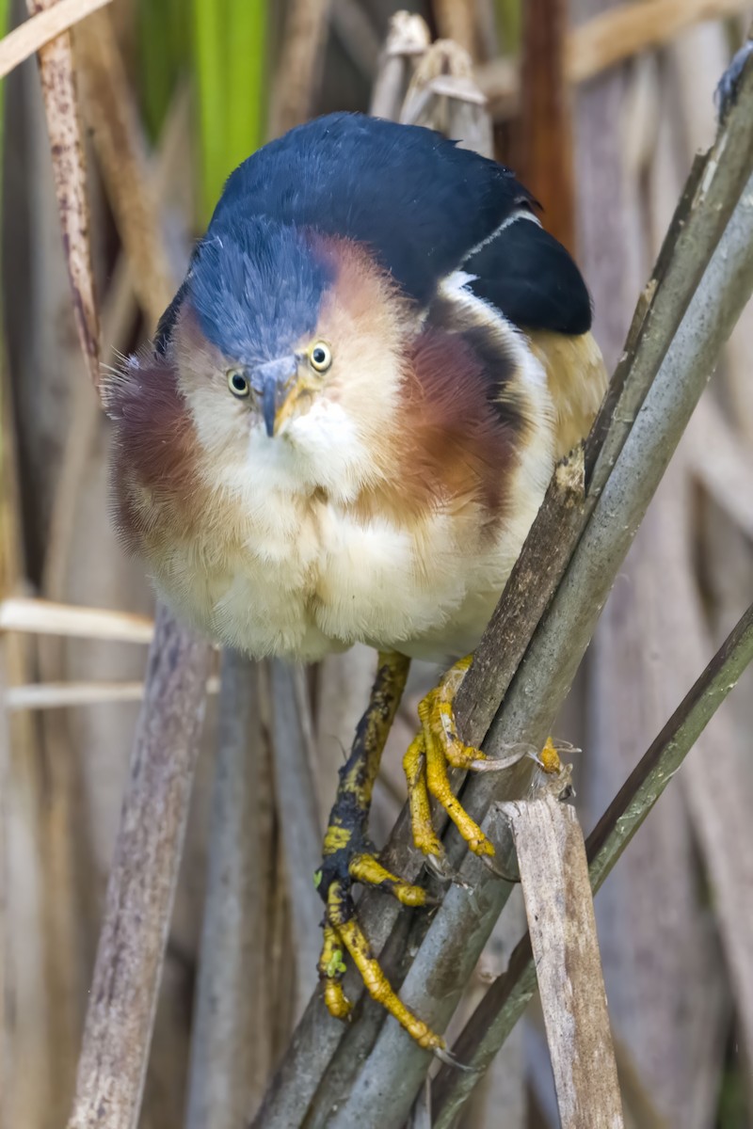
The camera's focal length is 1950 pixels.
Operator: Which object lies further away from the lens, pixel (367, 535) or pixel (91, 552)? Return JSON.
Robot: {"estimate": "pixel (91, 552)"}
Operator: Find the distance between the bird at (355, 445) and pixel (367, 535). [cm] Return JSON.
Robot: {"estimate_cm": 2.1}
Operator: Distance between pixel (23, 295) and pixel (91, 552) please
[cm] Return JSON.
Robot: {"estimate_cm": 8.4}
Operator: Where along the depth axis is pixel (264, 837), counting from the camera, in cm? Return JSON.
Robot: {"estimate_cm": 52.3}
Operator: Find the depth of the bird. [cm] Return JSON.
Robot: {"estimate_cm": 41.7}
